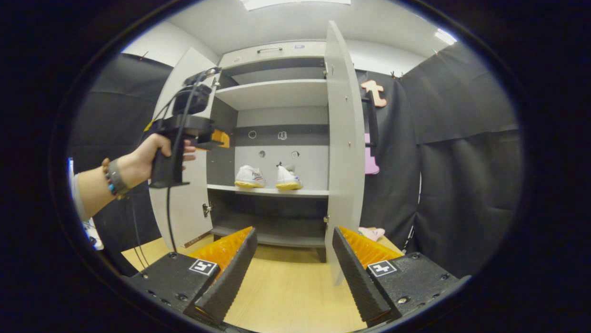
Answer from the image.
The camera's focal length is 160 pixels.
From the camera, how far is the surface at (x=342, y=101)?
It's roughly 11.8 in from the lens.
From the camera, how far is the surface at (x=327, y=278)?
It's roughly 14.6 in from the lens.
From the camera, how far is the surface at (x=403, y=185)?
It's roughly 35.8 in from the lens.
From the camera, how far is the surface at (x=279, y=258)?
It's roughly 19.8 in from the lens.
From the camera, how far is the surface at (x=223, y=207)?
It's roughly 24.6 in from the lens.
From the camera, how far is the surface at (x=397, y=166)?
It's roughly 36.2 in from the lens.
